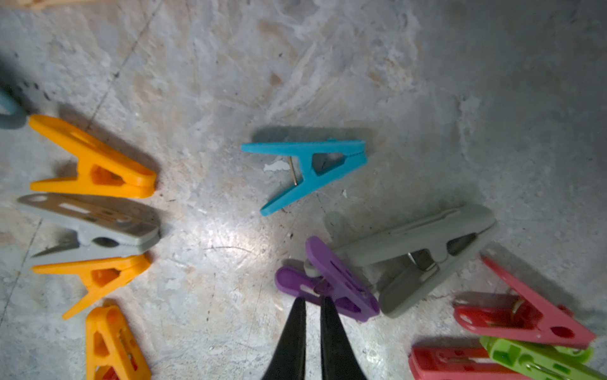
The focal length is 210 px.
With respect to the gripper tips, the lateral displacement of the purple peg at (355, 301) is 2 cm right.
